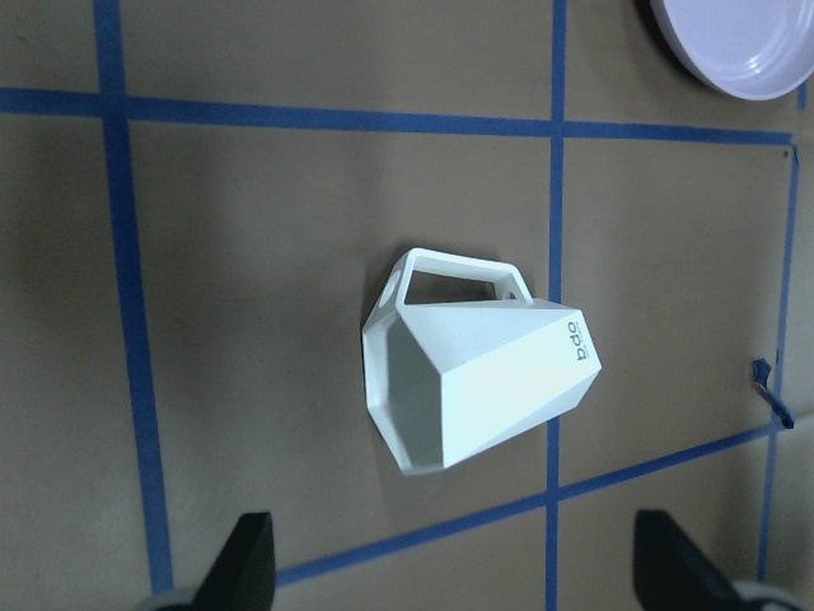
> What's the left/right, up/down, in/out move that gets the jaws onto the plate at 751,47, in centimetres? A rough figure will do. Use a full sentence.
Expressed in the hand's own frame, the displacement to the plate at 751,47 is 23 cm right, 21 cm up and 28 cm forward.
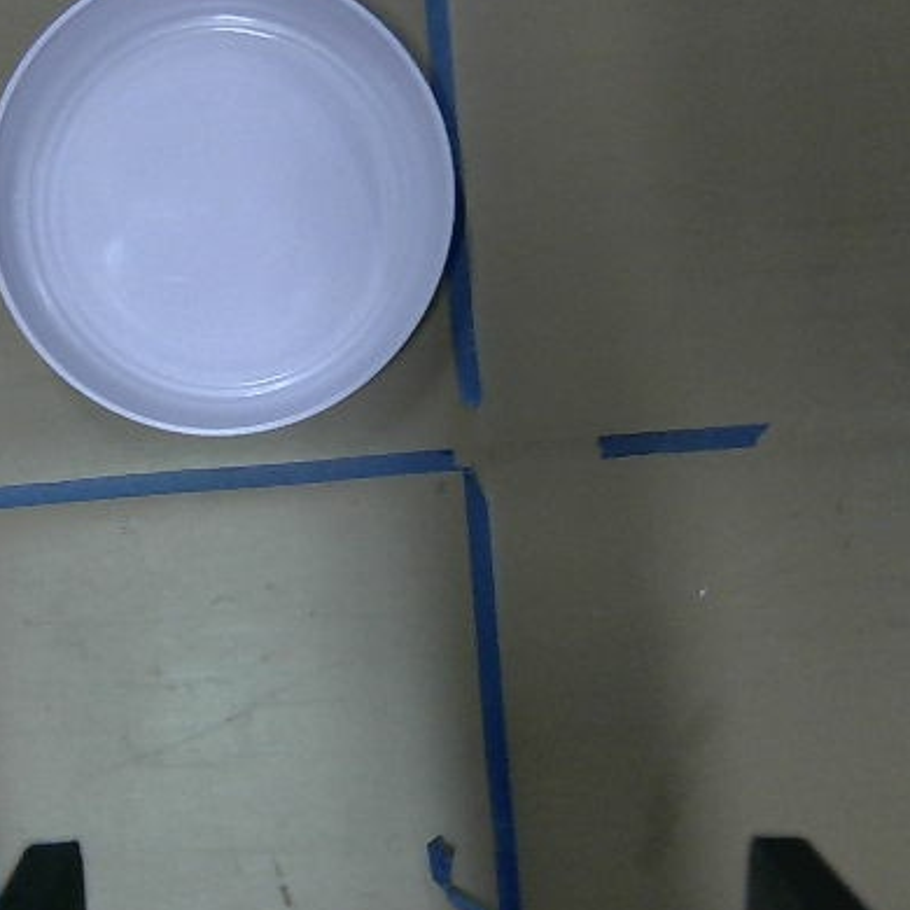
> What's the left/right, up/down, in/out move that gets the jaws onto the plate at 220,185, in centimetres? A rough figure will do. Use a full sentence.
Expressed in the hand's own frame, the displacement to the plate at 220,185 is 6 cm left, 15 cm up and 33 cm forward.
